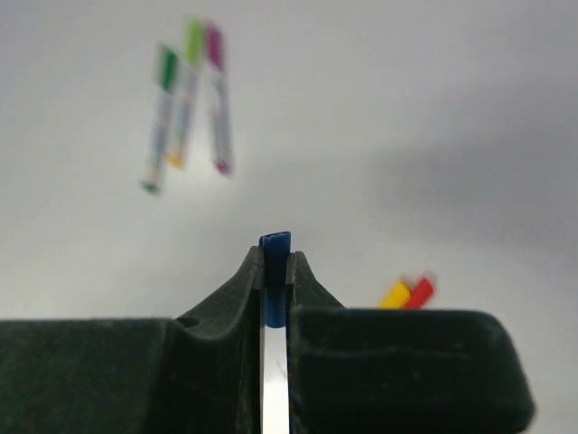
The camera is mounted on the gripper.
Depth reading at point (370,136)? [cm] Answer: ~29.4 cm
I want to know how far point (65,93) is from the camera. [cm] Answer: ~37.6 cm
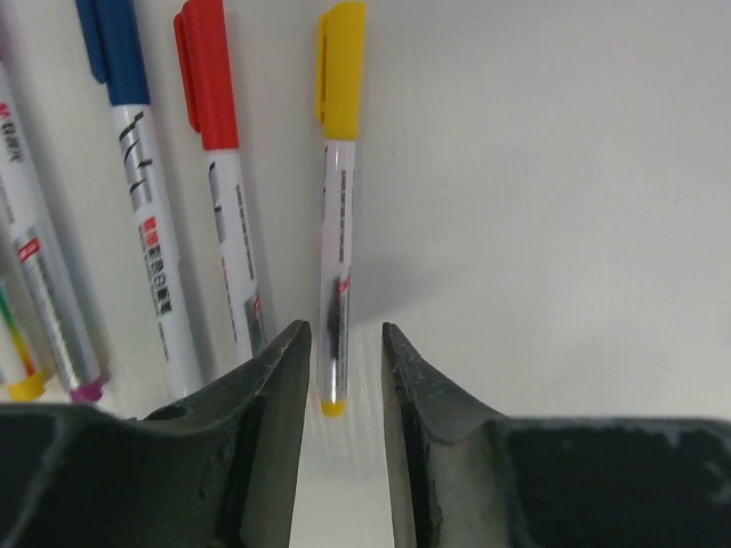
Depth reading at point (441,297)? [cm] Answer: ~17.9 cm
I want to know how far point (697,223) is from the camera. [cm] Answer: ~21.7 cm
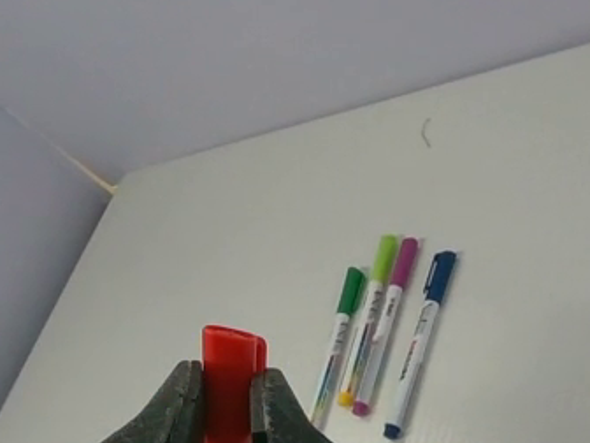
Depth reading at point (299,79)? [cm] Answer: ~68.1 cm
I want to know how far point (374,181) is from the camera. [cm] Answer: ~60.2 cm
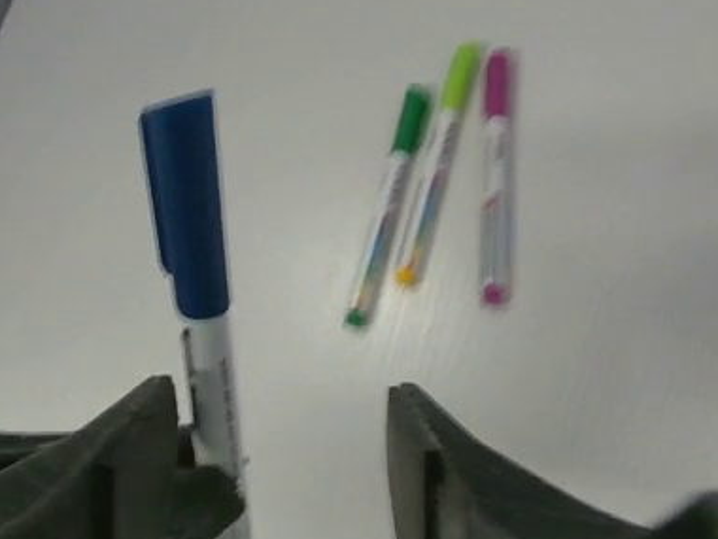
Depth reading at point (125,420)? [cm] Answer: ~11.4 cm
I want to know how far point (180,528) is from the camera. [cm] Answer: ~15.0 cm
